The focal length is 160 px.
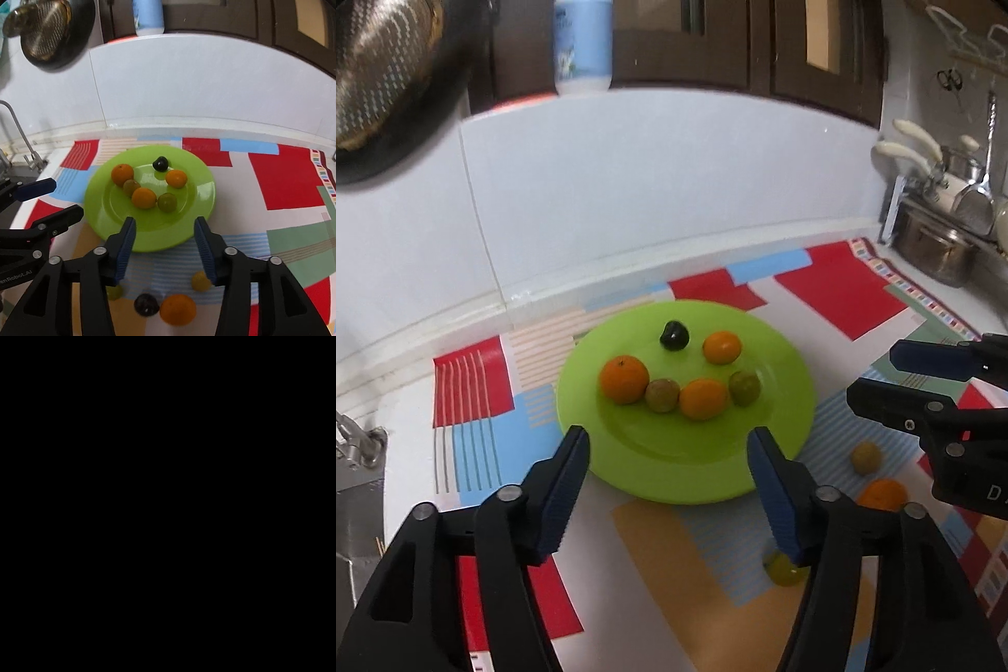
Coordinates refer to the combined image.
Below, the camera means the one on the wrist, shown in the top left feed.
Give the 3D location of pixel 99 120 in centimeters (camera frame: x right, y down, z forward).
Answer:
(-17.1, -12.1, 36.2)

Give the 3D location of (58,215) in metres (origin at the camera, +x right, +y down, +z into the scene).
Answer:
(-0.088, 0.037, 0.102)

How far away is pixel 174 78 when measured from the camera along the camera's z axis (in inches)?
11.18

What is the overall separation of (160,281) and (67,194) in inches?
9.48

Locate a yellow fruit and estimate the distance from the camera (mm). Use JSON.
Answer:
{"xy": [200, 281], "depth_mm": 143}

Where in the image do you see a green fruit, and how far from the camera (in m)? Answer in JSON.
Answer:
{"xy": [114, 292], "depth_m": 0.133}

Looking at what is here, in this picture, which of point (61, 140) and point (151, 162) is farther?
point (61, 140)

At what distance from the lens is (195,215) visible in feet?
0.705

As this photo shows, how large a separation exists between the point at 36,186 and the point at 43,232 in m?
0.076

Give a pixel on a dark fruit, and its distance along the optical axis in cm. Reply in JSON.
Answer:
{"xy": [160, 163], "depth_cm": 28.3}

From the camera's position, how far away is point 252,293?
134 millimetres

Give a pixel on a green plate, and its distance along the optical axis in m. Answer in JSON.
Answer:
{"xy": [201, 204], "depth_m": 0.228}

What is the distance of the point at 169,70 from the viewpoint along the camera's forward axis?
273 mm

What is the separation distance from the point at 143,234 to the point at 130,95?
0.277 meters

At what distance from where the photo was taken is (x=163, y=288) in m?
0.154

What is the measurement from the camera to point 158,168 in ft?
0.938

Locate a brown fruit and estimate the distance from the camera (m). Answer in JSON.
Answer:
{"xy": [131, 187], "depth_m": 0.243}

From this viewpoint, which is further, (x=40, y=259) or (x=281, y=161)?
(x=281, y=161)

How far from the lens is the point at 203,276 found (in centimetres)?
14.7

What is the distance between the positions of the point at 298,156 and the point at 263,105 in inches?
6.49

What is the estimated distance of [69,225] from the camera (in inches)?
4.50

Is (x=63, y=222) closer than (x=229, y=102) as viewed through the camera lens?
Yes
